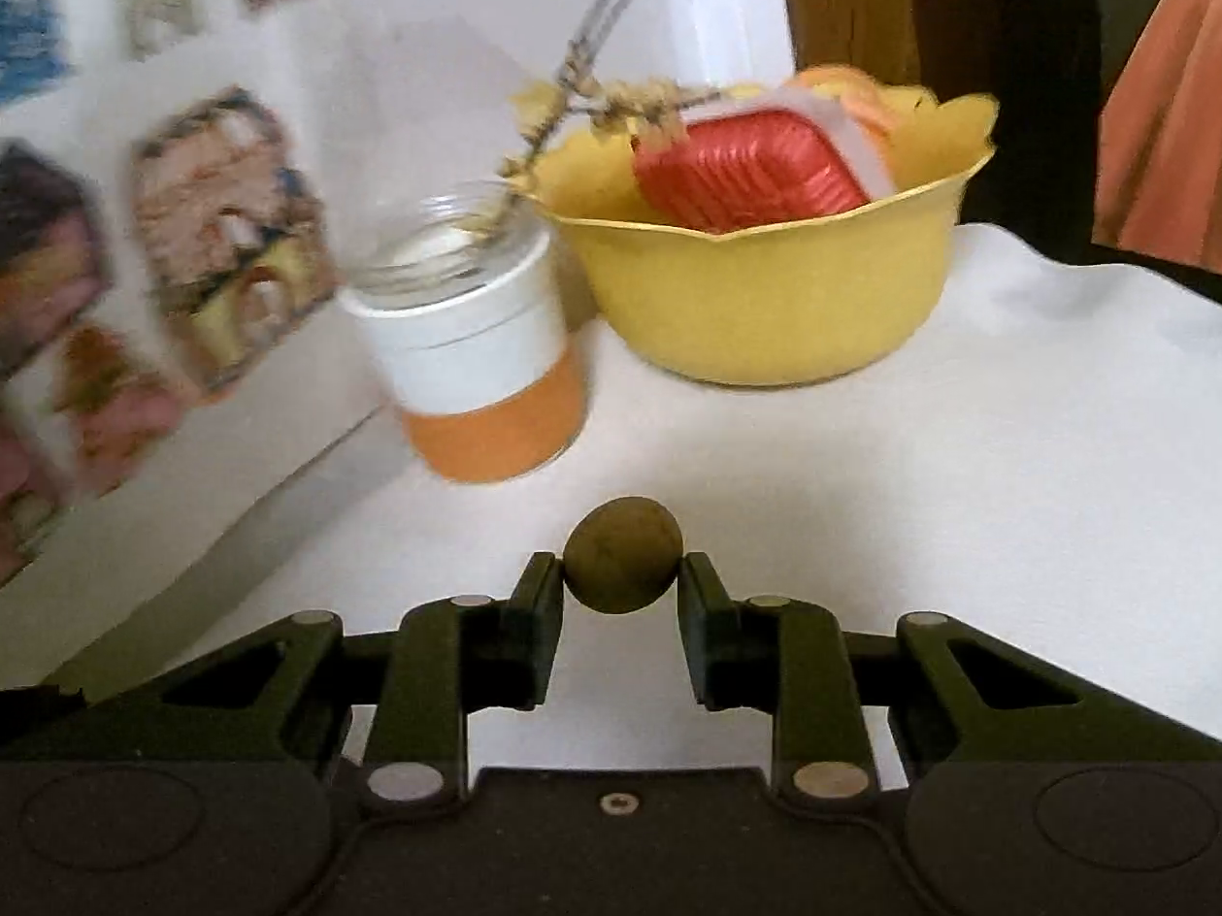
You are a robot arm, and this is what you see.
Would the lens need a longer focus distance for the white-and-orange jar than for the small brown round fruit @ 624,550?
yes
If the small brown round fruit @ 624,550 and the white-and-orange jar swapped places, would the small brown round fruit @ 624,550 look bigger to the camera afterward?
no
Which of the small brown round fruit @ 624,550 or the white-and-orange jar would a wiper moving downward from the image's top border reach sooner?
the white-and-orange jar
